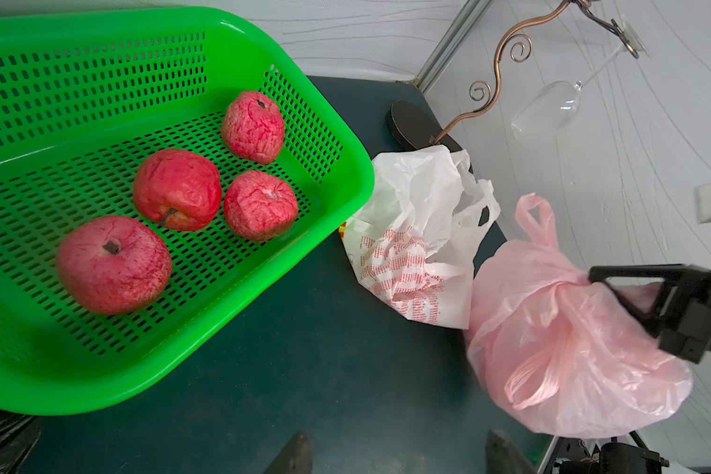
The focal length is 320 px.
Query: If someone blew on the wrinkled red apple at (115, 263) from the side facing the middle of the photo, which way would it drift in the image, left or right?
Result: left
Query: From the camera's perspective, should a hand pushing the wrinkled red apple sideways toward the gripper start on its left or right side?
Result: left
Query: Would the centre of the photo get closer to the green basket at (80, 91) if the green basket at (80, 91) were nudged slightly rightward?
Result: yes
